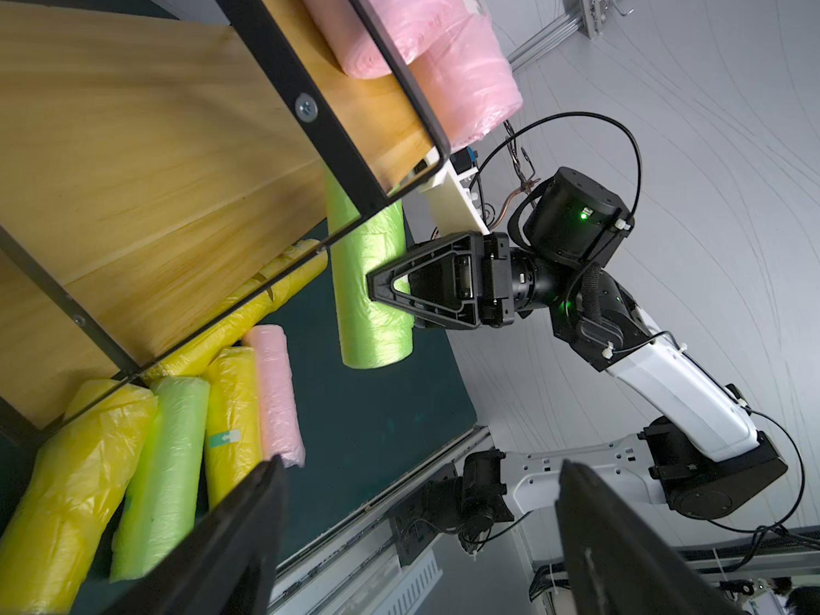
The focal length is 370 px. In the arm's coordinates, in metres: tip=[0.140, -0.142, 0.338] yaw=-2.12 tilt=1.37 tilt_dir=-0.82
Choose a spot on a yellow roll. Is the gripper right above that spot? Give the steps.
Yellow roll: pixel (40, 561)
Where the gripper would land: (37, 580)
Error right in the picture ~ -0.004 m
Error up in the picture ~ 0.008 m
Picture right, in the arm's axes = (cos(yaw), sin(yaw)) = (cos(-2.12), sin(-2.12)) = (-0.522, -0.853)
Picture up, in the arm's axes = (-sin(yaw), cos(yaw)) = (0.853, -0.522)
Move = error right * picture right + error up * picture up = -0.004 * (-0.522, -0.853) + 0.008 * (0.853, -0.522) = (0.009, -0.001) m
Goal = tip + move = (0.140, -0.142) + (0.009, -0.001) = (0.149, -0.143) m
Distance to move = sqrt(0.009**2 + (-0.001)**2) = 0.009 m
Lined up (within 0.02 m)? 0.009 < 0.02, so yes
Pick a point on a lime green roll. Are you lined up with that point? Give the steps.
Lime green roll: pixel (376, 325)
Where the gripper would land: (37, 580)
Error right in the picture ~ 0.042 m
Error up in the picture ~ 0.102 m
Picture right, in the arm's axes = (cos(yaw), sin(yaw)) = (cos(-2.12), sin(-2.12)) = (-0.522, -0.853)
Picture up, in the arm's axes = (-sin(yaw), cos(yaw)) = (0.853, -0.522)
Move = error right * picture right + error up * picture up = 0.042 * (-0.522, -0.853) + 0.102 * (0.853, -0.522) = (0.065, -0.089) m
Goal = tip + move = (0.140, -0.142) + (0.065, -0.089) = (0.205, -0.231) m
Distance to move = sqrt(0.065**2 + (-0.089)**2) = 0.110 m
Lined up (within 0.02 m)? 0.110 >= 0.02, so no
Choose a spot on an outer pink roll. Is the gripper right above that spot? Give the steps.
Outer pink roll: pixel (282, 438)
Where the gripper would land: (37, 580)
Error right in the picture ~ 0.135 m
Error up in the picture ~ 0.122 m
Picture right, in the arm's axes = (cos(yaw), sin(yaw)) = (cos(-2.12), sin(-2.12)) = (-0.522, -0.853)
Picture up, in the arm's axes = (-sin(yaw), cos(yaw)) = (0.853, -0.522)
Move = error right * picture right + error up * picture up = 0.135 * (-0.522, -0.853) + 0.122 * (0.853, -0.522) = (0.034, -0.179) m
Goal = tip + move = (0.140, -0.142) + (0.034, -0.179) = (0.174, -0.321) m
Distance to move = sqrt(0.034**2 + (-0.179)**2) = 0.182 m
Lined up (within 0.02 m)? 0.182 >= 0.02, so no
